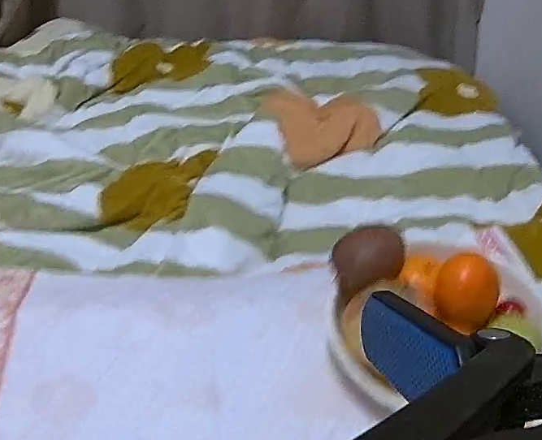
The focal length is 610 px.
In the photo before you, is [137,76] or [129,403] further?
[137,76]

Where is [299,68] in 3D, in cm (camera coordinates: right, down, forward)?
(6.8, -33.4, 132.4)

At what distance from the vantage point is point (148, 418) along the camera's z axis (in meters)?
0.42

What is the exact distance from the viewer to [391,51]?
1.47m

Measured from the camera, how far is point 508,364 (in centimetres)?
9.5

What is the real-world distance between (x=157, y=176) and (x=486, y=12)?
99.5cm

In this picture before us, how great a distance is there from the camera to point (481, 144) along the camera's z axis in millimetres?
1081

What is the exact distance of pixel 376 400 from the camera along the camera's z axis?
45.2 centimetres

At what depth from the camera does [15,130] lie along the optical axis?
1.01m

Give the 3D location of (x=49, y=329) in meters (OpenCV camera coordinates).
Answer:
(-0.183, 0.095, 0.482)

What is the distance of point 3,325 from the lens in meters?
0.48

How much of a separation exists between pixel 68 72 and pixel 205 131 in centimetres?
36.5

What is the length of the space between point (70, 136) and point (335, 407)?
782 millimetres

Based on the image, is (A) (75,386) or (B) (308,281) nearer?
(A) (75,386)

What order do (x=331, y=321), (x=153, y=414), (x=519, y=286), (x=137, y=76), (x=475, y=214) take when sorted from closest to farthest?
1. (x=153, y=414)
2. (x=331, y=321)
3. (x=519, y=286)
4. (x=475, y=214)
5. (x=137, y=76)

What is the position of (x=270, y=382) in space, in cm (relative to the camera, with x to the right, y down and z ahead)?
(0.2, 12.6, 46.1)

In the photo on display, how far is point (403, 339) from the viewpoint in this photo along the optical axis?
0.13 meters

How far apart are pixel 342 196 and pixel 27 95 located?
0.66m

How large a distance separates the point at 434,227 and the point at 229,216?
0.30m

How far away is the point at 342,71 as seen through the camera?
4.316 feet

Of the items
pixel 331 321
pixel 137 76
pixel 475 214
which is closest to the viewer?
pixel 331 321

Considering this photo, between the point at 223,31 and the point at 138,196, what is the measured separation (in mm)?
805

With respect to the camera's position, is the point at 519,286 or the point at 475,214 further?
the point at 475,214
